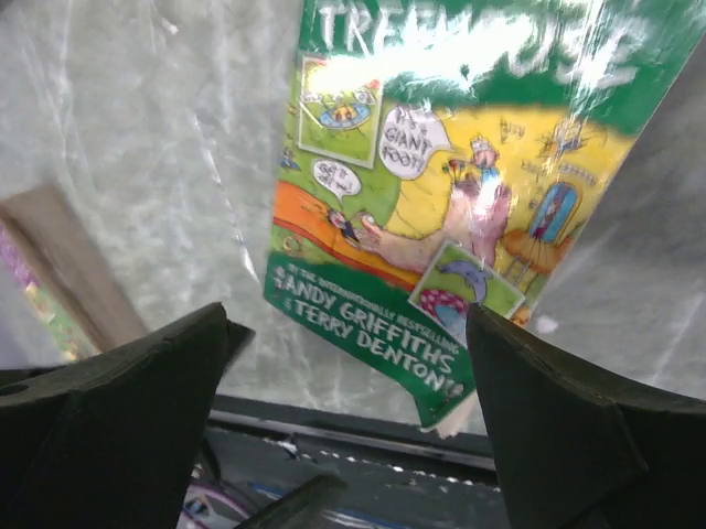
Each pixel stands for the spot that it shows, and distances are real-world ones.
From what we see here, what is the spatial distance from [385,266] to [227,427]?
0.902ft

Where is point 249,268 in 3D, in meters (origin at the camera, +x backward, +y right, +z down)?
(-0.281, -0.072, 0.004)

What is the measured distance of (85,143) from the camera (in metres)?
0.31

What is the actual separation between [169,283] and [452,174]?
258 mm

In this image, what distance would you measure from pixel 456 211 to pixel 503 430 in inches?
3.32

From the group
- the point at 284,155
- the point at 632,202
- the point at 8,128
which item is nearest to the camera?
the point at 632,202

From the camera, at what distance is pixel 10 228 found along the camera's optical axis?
0.34 m

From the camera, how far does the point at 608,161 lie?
0.13 meters

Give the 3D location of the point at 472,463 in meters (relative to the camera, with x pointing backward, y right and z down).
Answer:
(-0.263, 0.068, 0.123)

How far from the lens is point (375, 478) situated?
0.31 meters

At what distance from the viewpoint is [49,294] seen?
1.247 feet

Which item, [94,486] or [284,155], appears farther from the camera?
[284,155]

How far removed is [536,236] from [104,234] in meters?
0.34

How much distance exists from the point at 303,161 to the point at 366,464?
22.2 cm

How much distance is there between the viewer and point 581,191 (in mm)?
137

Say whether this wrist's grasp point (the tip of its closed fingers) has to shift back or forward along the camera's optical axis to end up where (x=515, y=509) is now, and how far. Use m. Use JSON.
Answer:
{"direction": "back", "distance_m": 0.048}

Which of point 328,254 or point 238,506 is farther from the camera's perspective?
point 238,506

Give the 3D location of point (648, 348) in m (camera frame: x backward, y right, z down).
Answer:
(-0.179, 0.120, 0.036)

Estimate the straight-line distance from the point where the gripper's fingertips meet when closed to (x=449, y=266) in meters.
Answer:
0.05

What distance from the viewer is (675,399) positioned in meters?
0.07

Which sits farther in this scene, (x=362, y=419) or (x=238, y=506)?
(x=238, y=506)

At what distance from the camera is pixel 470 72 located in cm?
14.3

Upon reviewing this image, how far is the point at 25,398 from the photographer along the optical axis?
2.71 inches

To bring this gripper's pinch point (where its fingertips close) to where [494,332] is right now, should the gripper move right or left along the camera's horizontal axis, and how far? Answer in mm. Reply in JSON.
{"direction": "right", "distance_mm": 41}

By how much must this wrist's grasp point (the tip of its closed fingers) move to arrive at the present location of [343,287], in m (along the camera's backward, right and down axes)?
(-0.065, -0.003, -0.006)

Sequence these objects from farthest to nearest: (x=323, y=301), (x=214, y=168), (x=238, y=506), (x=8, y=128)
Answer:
1. (x=238, y=506)
2. (x=8, y=128)
3. (x=214, y=168)
4. (x=323, y=301)

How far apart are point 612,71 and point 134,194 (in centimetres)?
30.1
